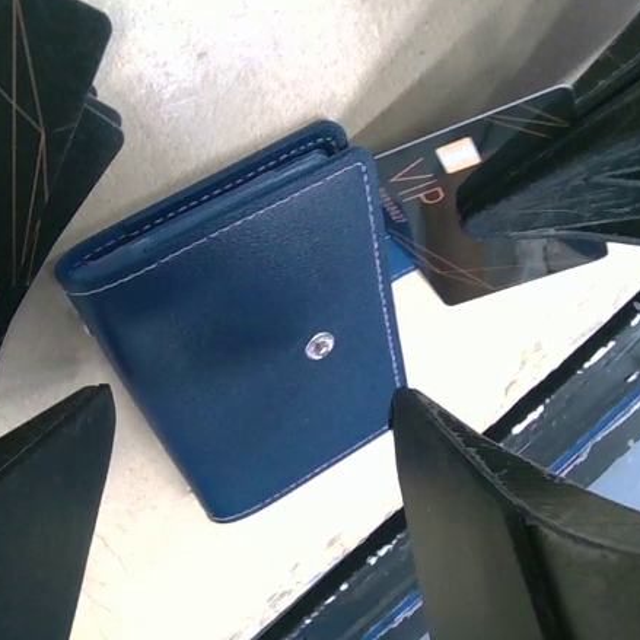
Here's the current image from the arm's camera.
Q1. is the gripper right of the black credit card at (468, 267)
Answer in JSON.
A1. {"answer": false}

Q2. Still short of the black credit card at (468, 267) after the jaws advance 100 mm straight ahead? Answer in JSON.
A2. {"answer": false}

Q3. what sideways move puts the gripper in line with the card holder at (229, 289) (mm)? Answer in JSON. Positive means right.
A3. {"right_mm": -6}

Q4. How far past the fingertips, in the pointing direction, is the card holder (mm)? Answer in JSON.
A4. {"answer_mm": 25}

